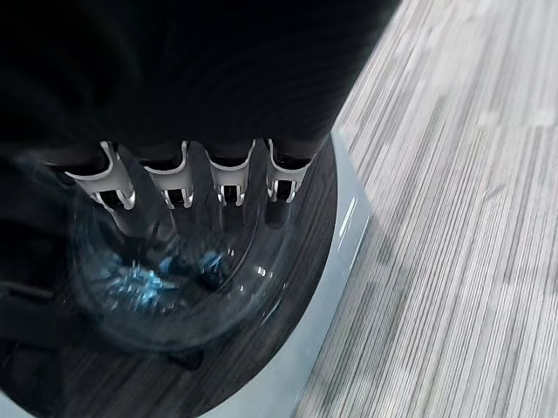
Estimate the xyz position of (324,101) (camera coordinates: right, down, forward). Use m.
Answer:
(0.013, -0.027, 0.061)

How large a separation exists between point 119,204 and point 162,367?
96 millimetres

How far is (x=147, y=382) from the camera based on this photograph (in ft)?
0.49

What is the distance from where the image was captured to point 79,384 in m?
0.15

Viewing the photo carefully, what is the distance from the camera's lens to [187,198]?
0.14m

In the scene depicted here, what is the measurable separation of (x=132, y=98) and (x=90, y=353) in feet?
0.55

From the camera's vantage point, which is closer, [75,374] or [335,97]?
[335,97]

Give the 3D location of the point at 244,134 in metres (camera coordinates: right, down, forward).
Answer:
(-0.005, -0.021, 0.065)

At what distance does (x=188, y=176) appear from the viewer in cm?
12.9

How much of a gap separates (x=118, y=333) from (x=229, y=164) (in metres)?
0.14

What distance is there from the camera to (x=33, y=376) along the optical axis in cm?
15.2

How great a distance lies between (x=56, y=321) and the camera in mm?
175

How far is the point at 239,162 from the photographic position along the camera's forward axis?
0.12m

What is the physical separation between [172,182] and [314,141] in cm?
7.5

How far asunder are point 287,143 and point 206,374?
18.1 centimetres

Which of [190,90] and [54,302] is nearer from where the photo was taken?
[190,90]

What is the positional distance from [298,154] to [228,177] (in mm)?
45

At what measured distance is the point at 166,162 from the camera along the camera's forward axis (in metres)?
0.10

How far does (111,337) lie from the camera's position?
175 millimetres

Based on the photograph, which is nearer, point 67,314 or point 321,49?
point 321,49

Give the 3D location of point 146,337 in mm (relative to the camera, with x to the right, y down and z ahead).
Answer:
(-78, 75, 180)
